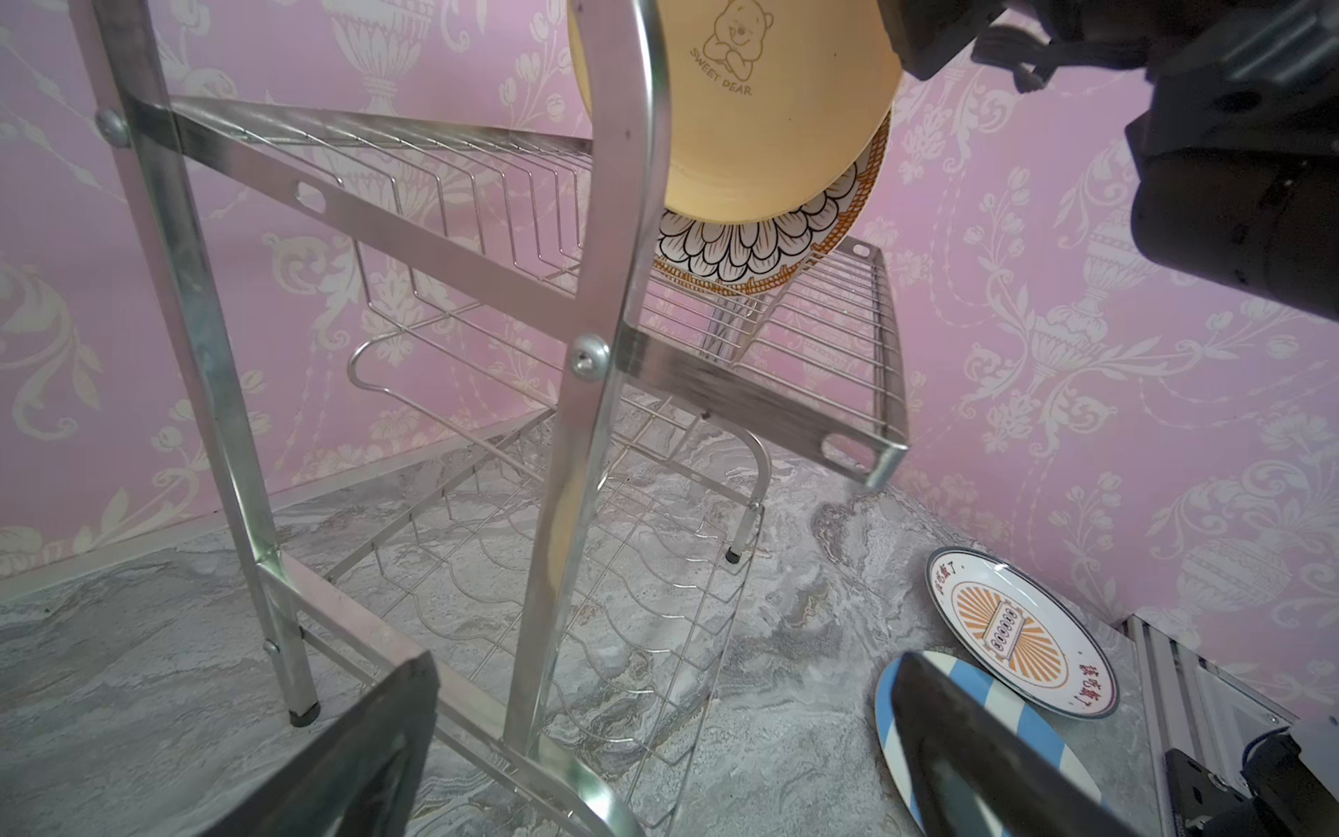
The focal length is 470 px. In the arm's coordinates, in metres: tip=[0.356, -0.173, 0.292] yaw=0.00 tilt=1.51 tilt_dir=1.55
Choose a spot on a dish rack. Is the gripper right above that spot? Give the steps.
Dish rack: pixel (591, 356)
Where the gripper would land: below the picture
Gap right in the picture ~ -0.029 m
Gap up in the picture ~ 0.039 m
Picture right, in the arm's axes = (cos(yaw), sin(yaw)) = (cos(0.00), sin(0.00)) = (1.000, 0.000)
Picture up, in the arm's axes = (-sin(yaw), cos(yaw)) = (0.000, 1.000)
Move = gap right * picture right + gap up * picture up = -0.029 * (1.000, 0.000) + 0.039 * (0.000, 1.000) = (-0.029, 0.039) m
Target = tip + move = (0.356, -0.173) + (-0.029, 0.039) = (0.327, -0.134) m
Distance to move = sqrt((-0.029)**2 + 0.039**2) = 0.049 m
Lined up (within 0.02 m)? 0.049 >= 0.02, so no
